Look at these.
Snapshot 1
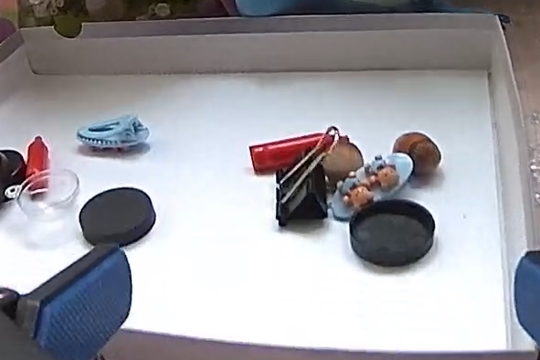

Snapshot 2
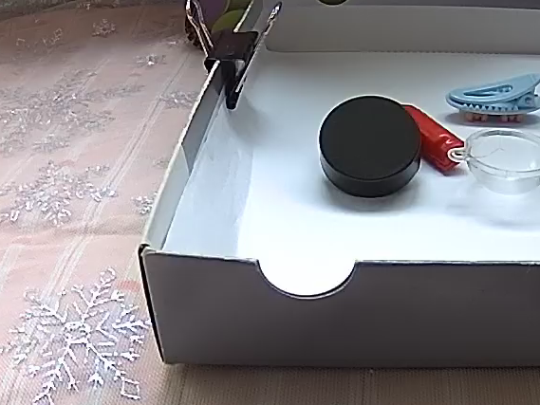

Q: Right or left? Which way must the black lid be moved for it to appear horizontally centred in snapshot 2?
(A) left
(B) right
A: (A) left
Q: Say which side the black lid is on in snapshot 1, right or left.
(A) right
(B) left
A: (A) right
